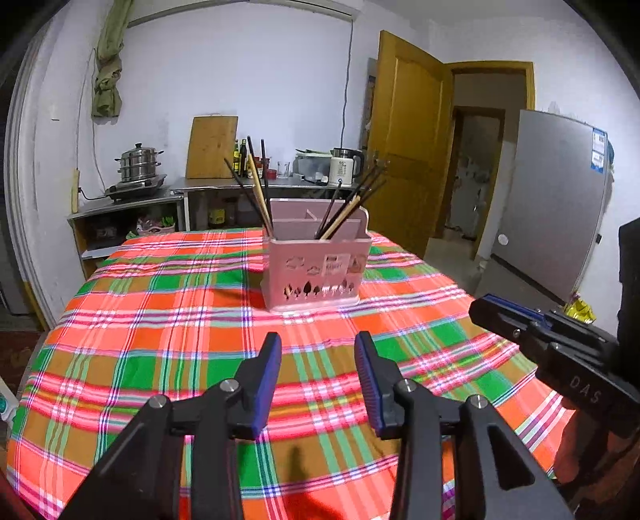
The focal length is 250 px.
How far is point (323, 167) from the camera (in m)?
1.534
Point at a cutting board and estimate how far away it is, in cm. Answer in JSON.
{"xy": [212, 141], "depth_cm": 134.8}
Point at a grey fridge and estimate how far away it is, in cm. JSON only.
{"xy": [527, 273], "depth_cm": 79.8}
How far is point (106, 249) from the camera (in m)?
1.022
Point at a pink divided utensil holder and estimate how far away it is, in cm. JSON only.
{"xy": [307, 273], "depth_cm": 32.9}
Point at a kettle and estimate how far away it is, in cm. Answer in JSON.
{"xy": [343, 170], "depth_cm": 137.9}
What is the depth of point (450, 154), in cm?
272.0
